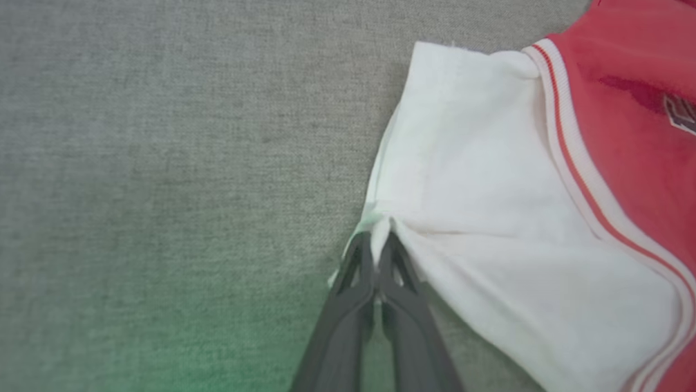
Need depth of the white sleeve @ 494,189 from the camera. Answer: 109 millimeters
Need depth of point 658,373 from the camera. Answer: 98 millimeters
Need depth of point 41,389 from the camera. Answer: 89 millimeters
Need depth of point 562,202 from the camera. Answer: 111 millimeters
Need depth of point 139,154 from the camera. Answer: 107 millimeters
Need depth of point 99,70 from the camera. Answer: 115 millimeters
